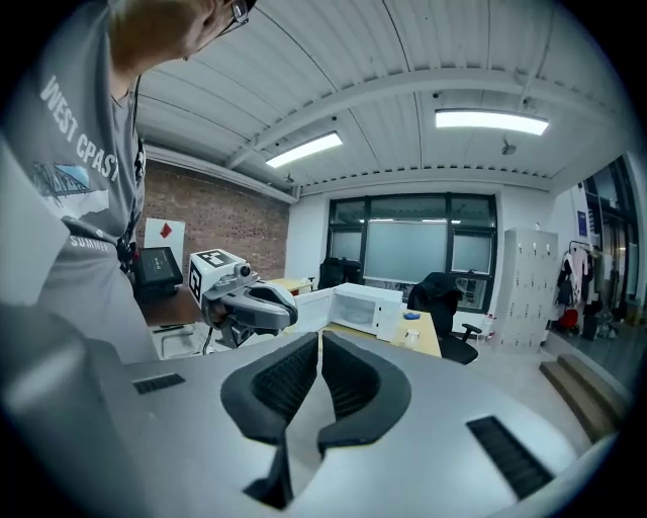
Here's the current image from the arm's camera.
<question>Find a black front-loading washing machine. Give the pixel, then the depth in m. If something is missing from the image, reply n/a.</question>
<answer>n/a</answer>
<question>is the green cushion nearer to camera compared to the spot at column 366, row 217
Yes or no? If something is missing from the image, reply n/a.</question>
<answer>n/a</answer>
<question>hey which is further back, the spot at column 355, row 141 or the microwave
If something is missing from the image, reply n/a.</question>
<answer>the spot at column 355, row 141</answer>
